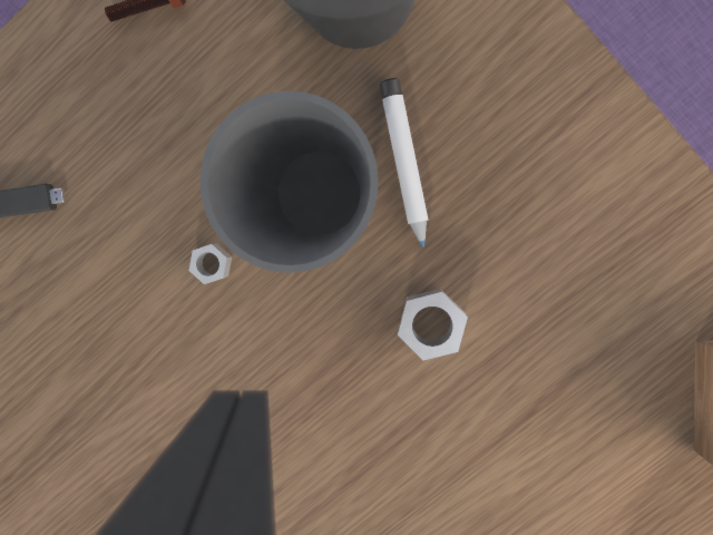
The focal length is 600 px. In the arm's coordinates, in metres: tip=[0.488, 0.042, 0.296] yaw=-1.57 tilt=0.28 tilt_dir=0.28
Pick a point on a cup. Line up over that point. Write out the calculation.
Cup: pixel (289, 182)
Spot straight below the gripper: (357, 280)
Gap right in the picture ≈ -0.036 m
Gap up in the picture ≈ 0.053 m
Picture right, in the arm's axes = (cos(yaw), sin(yaw)) = (cos(-1.57), sin(-1.57)) = (0.001, -1.000)
Picture up, in the arm's axes = (-sin(yaw), cos(yaw)) = (1.000, 0.001)
Move = gap right · picture right + gap up · picture up = -0.036 · (0.001, -1.000) + 0.053 · (1.000, 0.001) = (0.053, 0.036) m
Goal = tip + move = (0.488, 0.042) + (0.053, 0.036) = (0.541, 0.078) m
Distance to move = √(0.053² + 0.036²) = 0.064 m
Lined up already (within 0.02 m)? 0.064 ≥ 0.02, so no
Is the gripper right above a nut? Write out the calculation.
Nut: pixel (443, 341)
Spot straight below the gripper: (357, 280)
Gap right in the picture ≈ 0.047 m
Gap up in the picture ≈ -0.030 m
Picture right, in the arm's axes = (cos(yaw), sin(yaw)) = (cos(-1.57), sin(-1.57)) = (0.001, -1.000)
Picture up, in the arm's axes = (-sin(yaw), cos(yaw)) = (1.000, 0.001)
Move = gap right · picture right + gap up · picture up = 0.047 · (0.001, -1.000) + (-0.030) · (1.000, 0.001) = (-0.030, -0.047) m
Goal = tip + move = (0.488, 0.042) + (-0.030, -0.047) = (0.458, -0.005) m
Distance to move = √((-0.030)² + (-0.047)²) = 0.056 m
Lined up (within 0.02 m)? 0.056 ≥ 0.02, so no
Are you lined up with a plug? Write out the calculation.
Plug: pixel (29, 200)
Spot straight below the gripper: (357, 280)
Gap right in the picture ≈ -0.180 m
Gap up in the picture ≈ 0.043 m
Picture right, in the arm's axes = (cos(yaw), sin(yaw)) = (cos(-1.57), sin(-1.57)) = (0.001, -1.000)
Picture up, in the arm's axes = (-sin(yaw), cos(yaw)) = (1.000, 0.001)
Move = gap right · picture right + gap up · picture up = -0.180 · (0.001, -1.000) + 0.043 · (1.000, 0.001) = (0.043, 0.180) m
Goal = tip + move = (0.488, 0.042) + (0.043, 0.180) = (0.531, 0.222) m
Distance to move = √(0.043² + 0.180²) = 0.185 m
Lined up (within 0.02 m)? 0.185 ≥ 0.02, so no
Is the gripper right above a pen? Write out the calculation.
Pen: pixel (404, 156)
Spot straight below the gripper: (357, 280)
Gap right in the picture ≈ 0.026 m
Gap up in the picture ≈ 0.066 m
Picture right, in the arm's axes = (cos(yaw), sin(yaw)) = (cos(-1.57), sin(-1.57)) = (0.001, -1.000)
Picture up, in the arm's axes = (-sin(yaw), cos(yaw)) = (1.000, 0.001)
Move = gap right · picture right + gap up · picture up = 0.026 · (0.001, -1.000) + 0.066 · (1.000, 0.001) = (0.066, -0.026) m
Goal = tip + move = (0.488, 0.042) + (0.066, -0.026) = (0.554, 0.016) m
Distance to move = √(0.066² + (-0.026)²) = 0.071 m
Lined up (within 0.02 m)? 0.071 ≥ 0.02, so no
